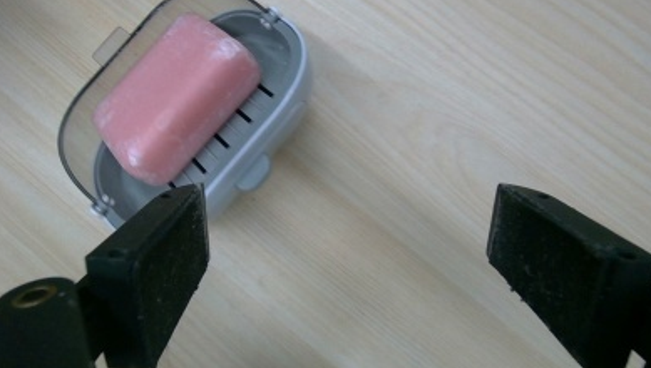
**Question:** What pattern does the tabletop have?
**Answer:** Light wood grain

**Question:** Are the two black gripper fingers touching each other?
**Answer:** No, they are apart.

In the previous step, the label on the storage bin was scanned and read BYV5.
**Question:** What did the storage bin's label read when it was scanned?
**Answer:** The storage bin's label read BYV5.

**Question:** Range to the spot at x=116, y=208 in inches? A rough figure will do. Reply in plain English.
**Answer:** From the look of it, the spot at x=116, y=208 is 7 inches from the camera.

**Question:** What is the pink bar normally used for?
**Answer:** It is used for washing hands or the body.

